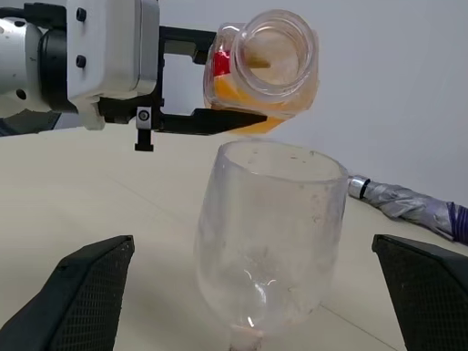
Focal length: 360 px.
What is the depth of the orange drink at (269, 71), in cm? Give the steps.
Physical span ~ 5.8 cm
Opposite edges: (204, 71), (318, 71)
Span in the image = 318 - 204 = 114 px
Distance from the camera = focal length * physical span / span in the image = 360 * 5.8 / 114 = 18.3 cm
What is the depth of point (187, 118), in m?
0.220
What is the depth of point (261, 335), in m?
0.173
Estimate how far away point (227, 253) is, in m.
0.160
